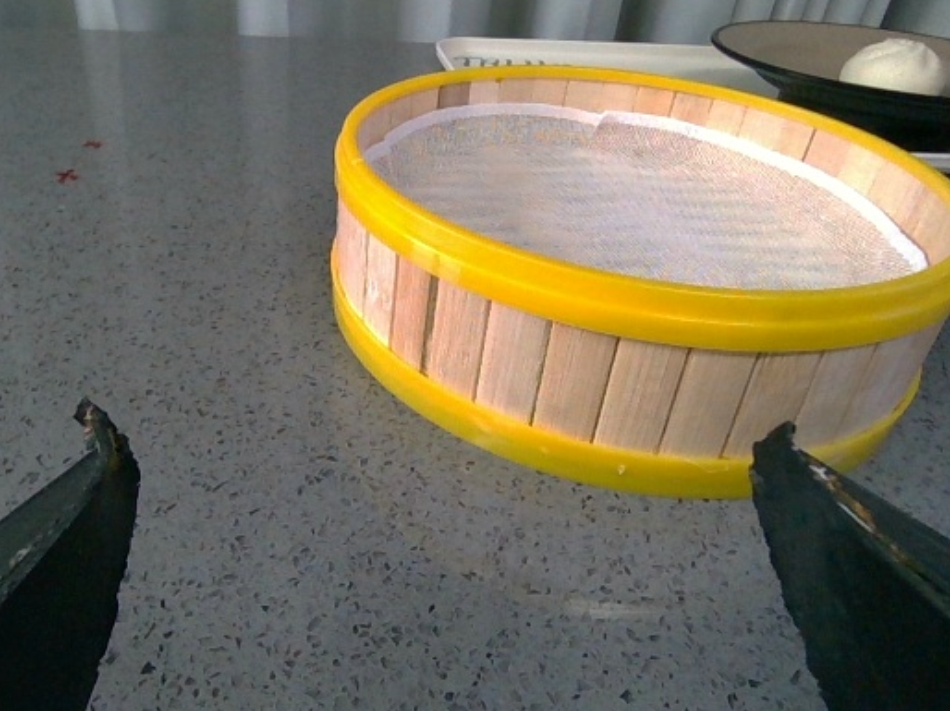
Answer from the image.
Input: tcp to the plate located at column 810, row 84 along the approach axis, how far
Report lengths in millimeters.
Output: It's 324 millimeters.
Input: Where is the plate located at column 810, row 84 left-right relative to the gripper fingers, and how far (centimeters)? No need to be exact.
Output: Probably 23 centimeters right.
